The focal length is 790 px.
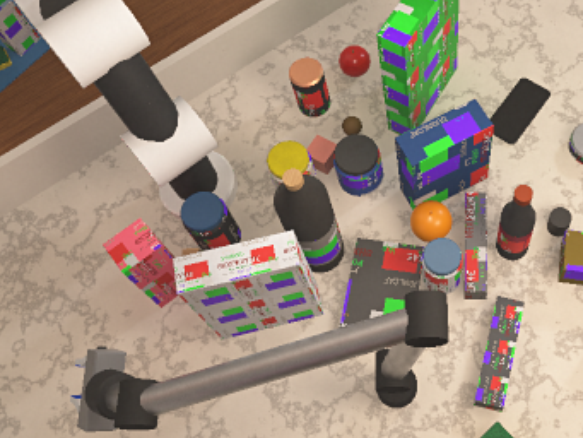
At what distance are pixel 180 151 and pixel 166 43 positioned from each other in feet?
4.248

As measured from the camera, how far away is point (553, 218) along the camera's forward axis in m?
1.378

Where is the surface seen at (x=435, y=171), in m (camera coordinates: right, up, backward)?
(0.249, 0.081, -1.349)

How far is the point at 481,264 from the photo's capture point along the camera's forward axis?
1368 millimetres

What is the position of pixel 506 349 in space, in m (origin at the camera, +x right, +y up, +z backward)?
(0.364, -0.224, -1.310)

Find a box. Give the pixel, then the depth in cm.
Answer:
[500, 355], 130.9 cm

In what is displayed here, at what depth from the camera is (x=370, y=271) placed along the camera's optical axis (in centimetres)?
142.7

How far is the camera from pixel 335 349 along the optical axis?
3.251ft

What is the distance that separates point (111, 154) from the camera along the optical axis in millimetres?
1641

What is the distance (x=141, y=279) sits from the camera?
1.370m

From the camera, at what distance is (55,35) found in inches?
46.55

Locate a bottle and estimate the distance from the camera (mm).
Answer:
(517, 224), 1271 mm

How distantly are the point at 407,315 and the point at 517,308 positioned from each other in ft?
1.477

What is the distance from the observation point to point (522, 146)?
4.900 feet

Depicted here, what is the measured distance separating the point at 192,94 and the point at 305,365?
2.651 ft
